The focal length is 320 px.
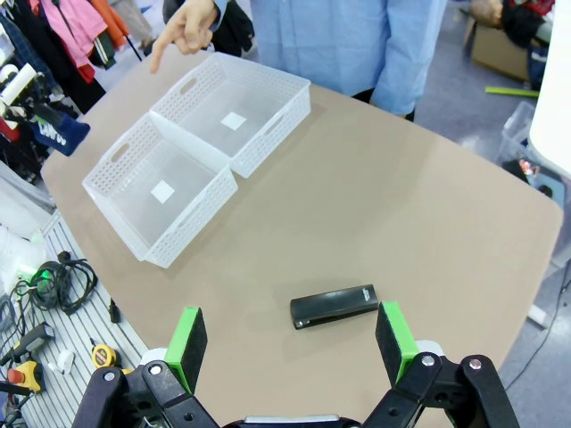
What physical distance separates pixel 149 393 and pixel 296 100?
0.541m

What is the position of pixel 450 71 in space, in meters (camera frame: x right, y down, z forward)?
(1.099, -0.996, 1.816)

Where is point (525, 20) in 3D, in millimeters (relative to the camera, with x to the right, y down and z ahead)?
(1417, -1189, 1256)

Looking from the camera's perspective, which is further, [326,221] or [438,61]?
[438,61]

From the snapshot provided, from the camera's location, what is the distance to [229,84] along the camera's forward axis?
71.7 centimetres

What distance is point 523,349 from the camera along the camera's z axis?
102.2 centimetres

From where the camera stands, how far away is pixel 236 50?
7.070ft

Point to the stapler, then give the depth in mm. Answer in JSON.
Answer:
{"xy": [335, 307], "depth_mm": 401}

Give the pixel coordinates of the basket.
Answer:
[267, 124]

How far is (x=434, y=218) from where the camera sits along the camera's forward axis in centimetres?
46.3

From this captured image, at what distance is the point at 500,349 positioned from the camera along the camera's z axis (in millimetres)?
353

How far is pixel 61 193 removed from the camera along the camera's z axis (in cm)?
71.6

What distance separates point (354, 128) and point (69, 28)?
5.943 feet

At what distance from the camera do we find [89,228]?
0.629 meters

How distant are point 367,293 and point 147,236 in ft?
1.344

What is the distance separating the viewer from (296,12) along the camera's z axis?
1.784 ft

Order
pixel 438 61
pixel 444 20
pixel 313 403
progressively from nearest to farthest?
pixel 313 403, pixel 438 61, pixel 444 20

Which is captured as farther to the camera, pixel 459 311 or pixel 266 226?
pixel 266 226

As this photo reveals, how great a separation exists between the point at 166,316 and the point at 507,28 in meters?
2.236
